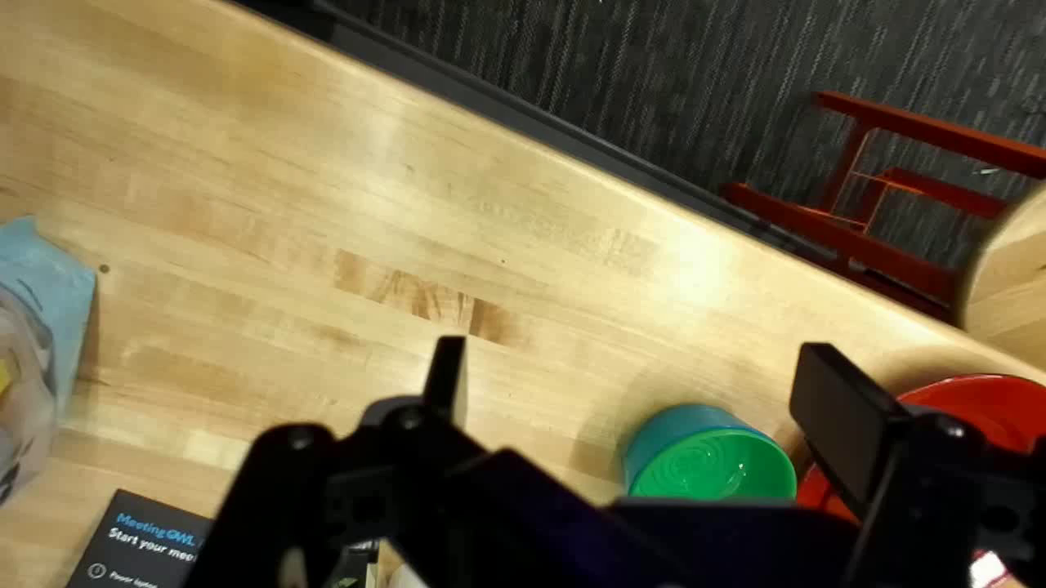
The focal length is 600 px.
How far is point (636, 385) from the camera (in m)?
0.433
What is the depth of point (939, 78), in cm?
138.3
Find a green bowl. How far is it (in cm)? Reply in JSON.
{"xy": [670, 470], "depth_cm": 45.0}
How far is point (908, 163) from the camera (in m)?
1.475
